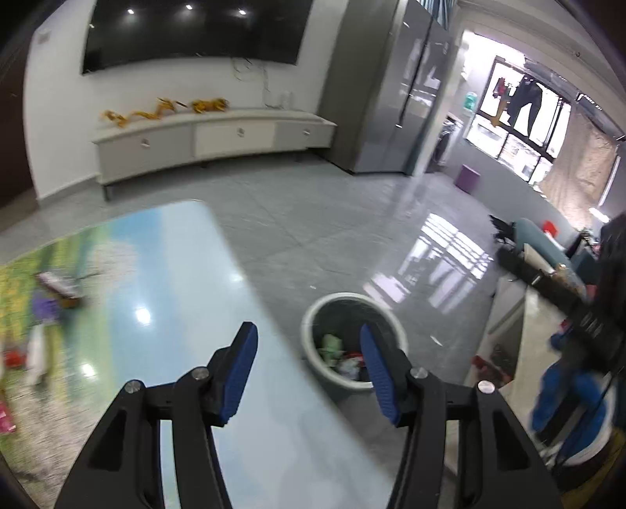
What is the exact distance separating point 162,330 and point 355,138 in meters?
1.937

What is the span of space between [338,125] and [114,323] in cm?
208.4

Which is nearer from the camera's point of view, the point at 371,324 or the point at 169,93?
the point at 371,324

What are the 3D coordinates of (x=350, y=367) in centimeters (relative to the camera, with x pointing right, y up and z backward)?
(10.7, -27.4, -58.5)

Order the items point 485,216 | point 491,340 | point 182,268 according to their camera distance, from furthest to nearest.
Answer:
point 485,216, point 491,340, point 182,268

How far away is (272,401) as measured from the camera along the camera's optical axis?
0.201m

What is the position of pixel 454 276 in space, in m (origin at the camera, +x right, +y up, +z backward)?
(0.848, -0.076, -1.231)

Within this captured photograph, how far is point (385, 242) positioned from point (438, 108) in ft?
6.009

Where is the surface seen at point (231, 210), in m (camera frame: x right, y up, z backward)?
(-0.412, 0.280, -1.193)

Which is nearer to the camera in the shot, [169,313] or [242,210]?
[169,313]

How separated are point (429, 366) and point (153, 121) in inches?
73.67

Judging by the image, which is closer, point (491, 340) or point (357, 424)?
point (357, 424)

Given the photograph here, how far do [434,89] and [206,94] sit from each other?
2056 mm

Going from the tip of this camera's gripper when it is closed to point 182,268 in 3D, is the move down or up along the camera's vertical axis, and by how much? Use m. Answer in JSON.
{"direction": "up", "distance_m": 0.028}

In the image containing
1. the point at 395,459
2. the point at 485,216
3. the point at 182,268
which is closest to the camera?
the point at 182,268

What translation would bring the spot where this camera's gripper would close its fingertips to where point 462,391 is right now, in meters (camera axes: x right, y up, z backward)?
(0.056, -0.012, 0.065)

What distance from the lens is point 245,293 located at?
285 mm

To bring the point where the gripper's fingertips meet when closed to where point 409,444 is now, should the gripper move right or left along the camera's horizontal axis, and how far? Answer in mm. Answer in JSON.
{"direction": "right", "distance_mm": 28}

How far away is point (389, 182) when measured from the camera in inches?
81.74

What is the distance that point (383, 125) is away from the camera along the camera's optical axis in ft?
5.535

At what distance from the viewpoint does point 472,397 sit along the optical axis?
61mm

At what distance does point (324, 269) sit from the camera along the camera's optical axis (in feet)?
3.367

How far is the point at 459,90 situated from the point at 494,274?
9.213ft

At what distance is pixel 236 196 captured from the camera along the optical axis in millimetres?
1298

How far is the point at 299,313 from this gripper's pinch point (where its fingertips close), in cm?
71.7

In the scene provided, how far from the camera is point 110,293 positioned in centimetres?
22.8

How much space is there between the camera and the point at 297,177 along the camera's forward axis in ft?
5.441
